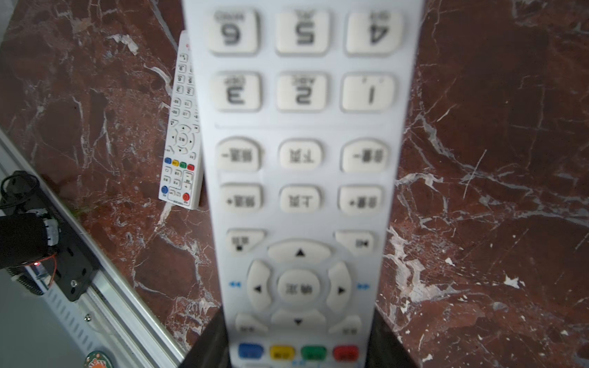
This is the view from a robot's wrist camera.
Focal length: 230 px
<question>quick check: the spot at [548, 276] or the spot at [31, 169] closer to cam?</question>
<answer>Should be the spot at [548, 276].</answer>
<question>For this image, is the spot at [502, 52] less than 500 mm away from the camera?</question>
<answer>yes</answer>
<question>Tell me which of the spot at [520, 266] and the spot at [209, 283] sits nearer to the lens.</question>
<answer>The spot at [520, 266], by the look of it.</answer>
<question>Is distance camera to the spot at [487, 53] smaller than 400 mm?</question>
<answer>yes</answer>
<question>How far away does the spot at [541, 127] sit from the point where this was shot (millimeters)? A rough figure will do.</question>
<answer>Its depth is about 195 mm.</answer>
